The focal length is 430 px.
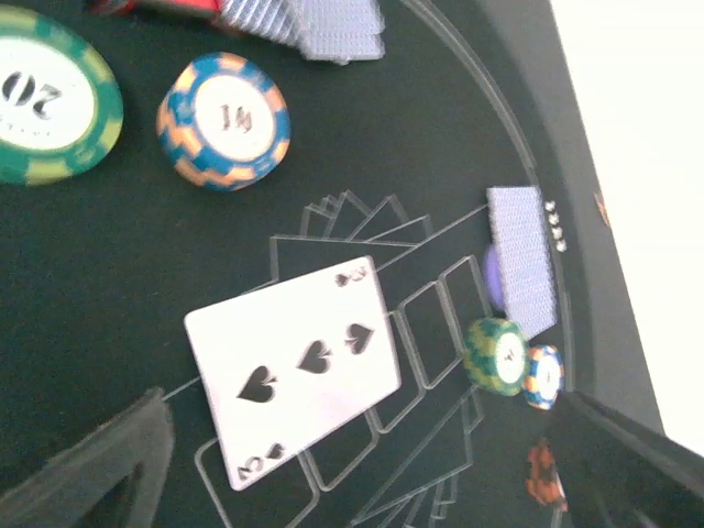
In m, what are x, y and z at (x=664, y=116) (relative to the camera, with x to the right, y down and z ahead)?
(0.269, -0.127, 0.361)

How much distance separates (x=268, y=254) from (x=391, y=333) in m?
0.071

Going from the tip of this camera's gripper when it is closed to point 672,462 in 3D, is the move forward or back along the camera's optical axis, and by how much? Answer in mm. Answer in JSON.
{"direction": "back", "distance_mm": 35}

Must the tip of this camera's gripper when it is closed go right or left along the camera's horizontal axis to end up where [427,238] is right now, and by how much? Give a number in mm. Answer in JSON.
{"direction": "right", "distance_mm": 38}

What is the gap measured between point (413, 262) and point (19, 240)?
0.154 meters

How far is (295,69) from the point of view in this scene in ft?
0.570

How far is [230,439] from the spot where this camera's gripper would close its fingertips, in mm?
66

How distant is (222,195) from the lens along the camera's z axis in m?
0.148

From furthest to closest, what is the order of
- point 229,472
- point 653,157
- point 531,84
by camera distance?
point 653,157, point 531,84, point 229,472

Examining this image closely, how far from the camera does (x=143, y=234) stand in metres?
0.130

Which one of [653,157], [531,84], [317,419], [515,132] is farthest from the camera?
[653,157]

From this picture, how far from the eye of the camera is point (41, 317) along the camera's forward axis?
0.111 meters

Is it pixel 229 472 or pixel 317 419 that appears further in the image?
pixel 317 419

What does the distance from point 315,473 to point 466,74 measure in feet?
0.768

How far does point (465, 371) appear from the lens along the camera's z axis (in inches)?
9.12

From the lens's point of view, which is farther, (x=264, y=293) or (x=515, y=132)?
(x=515, y=132)

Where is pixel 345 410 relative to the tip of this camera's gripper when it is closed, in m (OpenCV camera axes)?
(-0.003, 0.025, 0.078)

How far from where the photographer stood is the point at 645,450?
0.064m

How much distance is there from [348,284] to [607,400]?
1.017 ft

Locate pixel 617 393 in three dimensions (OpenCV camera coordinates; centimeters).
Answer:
(24.4, 11.5, 38.5)

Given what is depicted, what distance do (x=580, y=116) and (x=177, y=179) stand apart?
1.230 feet

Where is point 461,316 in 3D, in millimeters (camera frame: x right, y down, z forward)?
(62, 27, 233)

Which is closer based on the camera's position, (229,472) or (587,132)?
(229,472)

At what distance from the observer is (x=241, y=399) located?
0.475 feet

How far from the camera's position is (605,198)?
0.414m

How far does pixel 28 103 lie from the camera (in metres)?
0.101

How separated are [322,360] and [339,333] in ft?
0.043
